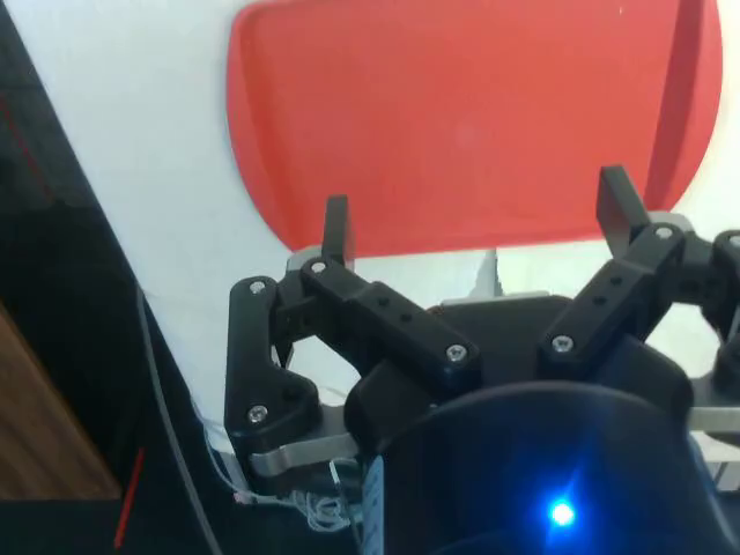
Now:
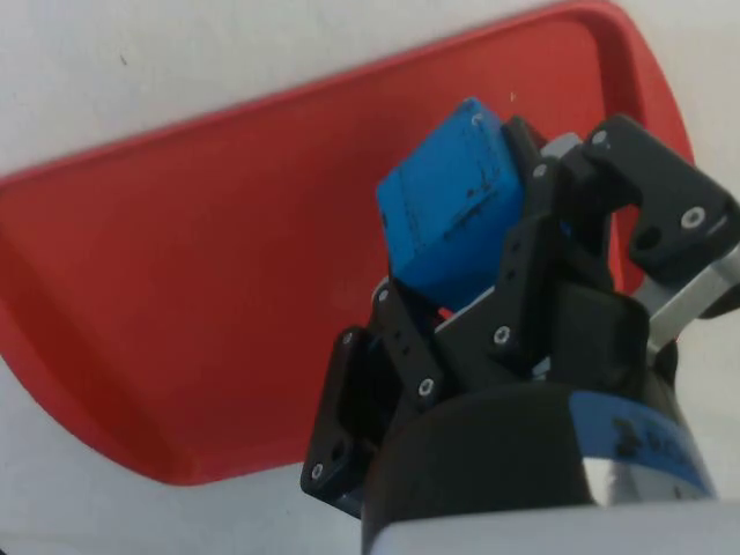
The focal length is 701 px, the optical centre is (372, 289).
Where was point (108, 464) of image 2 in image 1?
[252, 237]
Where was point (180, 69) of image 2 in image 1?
out of view
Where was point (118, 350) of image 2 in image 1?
[296, 149]
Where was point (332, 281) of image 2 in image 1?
[458, 124]
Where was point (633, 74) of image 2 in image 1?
[694, 17]
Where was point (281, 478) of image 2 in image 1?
[369, 270]
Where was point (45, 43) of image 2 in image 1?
out of view
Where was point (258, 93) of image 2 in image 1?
out of view
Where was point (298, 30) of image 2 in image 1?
out of view
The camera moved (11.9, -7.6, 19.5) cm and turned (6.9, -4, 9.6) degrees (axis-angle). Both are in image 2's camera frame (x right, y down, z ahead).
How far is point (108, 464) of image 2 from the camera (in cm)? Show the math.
Match in image 1: (252, 237)
Lens distortion: small
Corrected for the turn = (252, 237) rotated by (-6.9, 4, -9.6) degrees = (302, 338)
Shift in x = 302 − 108 = 194 px
Pixels from centre = 302 − 372 = -70 px
Depth = (focal length × move right − pixels from centre × move ahead) ÷ shift = (701 × 11.9 − (-70) × 19.5) ÷ 194 = (8341.9 − (-1365)) ÷ 194 = 9706.9 ÷ 194 = 50.0 cm
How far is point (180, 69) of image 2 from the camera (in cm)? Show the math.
Match in image 1: out of view, so can't triangulate
Depth ≈ 33.0 cm
